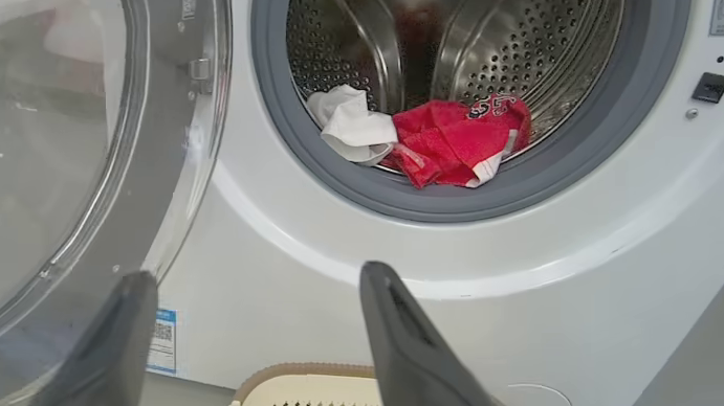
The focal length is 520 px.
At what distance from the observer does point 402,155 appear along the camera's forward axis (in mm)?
514

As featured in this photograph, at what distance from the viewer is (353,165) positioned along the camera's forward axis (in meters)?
0.488

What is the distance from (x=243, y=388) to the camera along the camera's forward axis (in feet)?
1.493

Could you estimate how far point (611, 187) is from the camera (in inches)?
18.14

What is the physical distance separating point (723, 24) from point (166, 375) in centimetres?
60.9

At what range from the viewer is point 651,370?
544 millimetres

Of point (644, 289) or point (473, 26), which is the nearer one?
point (644, 289)

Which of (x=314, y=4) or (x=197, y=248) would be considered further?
(x=314, y=4)

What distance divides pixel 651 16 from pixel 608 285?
0.745ft

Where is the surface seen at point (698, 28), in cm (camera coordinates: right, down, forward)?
(23.7, -12.5, 39.7)

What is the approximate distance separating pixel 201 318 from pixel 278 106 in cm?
24.5

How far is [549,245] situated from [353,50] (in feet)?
1.156

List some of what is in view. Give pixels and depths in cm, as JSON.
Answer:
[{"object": "clothes", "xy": [453, 144], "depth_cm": 50.1}]

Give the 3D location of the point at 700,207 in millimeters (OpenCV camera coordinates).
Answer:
(265, 3, 450)

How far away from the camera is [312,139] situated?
0.455 meters

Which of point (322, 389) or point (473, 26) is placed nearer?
point (322, 389)

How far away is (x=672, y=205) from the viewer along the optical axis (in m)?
0.455

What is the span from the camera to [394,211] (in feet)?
1.564
